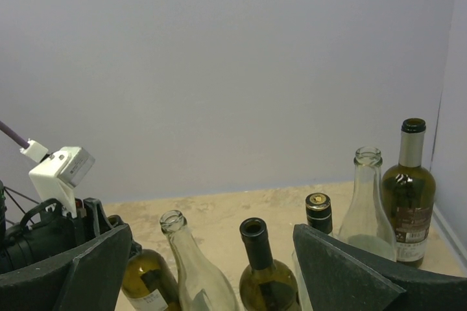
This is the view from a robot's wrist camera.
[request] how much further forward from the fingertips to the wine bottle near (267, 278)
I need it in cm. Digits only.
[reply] 6.3
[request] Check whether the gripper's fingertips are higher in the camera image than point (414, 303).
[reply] yes
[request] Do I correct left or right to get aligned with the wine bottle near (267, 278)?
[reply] right
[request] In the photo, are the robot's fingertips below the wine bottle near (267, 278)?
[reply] no
